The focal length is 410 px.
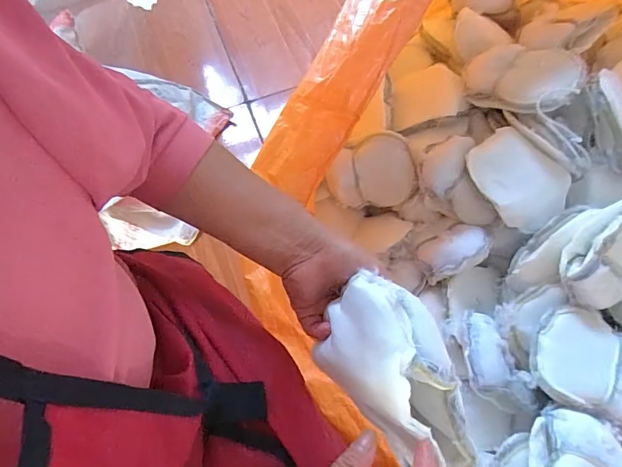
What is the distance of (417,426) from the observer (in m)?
0.29

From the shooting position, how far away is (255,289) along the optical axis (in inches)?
23.21

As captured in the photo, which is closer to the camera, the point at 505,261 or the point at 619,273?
the point at 619,273

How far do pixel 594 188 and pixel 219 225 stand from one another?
695 mm

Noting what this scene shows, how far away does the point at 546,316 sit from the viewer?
2.105ft

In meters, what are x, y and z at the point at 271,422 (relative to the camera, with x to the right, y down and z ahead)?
(-0.035, 0.167, 0.368)

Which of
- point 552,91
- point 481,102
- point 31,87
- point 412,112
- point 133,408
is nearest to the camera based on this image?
point 31,87

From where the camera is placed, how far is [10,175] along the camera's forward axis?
0.603 ft

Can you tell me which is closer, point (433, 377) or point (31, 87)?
point (31, 87)

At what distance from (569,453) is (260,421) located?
43.9 centimetres

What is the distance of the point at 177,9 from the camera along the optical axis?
119.4 cm

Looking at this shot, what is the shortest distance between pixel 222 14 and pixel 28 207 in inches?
46.73

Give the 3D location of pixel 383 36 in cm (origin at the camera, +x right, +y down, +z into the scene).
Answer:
(10.3, -27.8, 58.1)

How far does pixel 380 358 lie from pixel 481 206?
505mm

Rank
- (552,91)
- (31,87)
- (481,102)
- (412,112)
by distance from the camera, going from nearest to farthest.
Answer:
1. (31,87)
2. (552,91)
3. (481,102)
4. (412,112)

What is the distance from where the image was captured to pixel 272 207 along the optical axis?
371mm

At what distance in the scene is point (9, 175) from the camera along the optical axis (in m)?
0.18

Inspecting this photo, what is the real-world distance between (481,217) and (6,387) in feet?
2.34

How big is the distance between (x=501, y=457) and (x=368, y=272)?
0.41 meters

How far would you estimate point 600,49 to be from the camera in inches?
33.02

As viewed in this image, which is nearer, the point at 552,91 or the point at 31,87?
the point at 31,87

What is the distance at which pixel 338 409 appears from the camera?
0.56 m

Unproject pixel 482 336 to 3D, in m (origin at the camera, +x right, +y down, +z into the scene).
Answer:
(0.263, 0.158, 0.649)
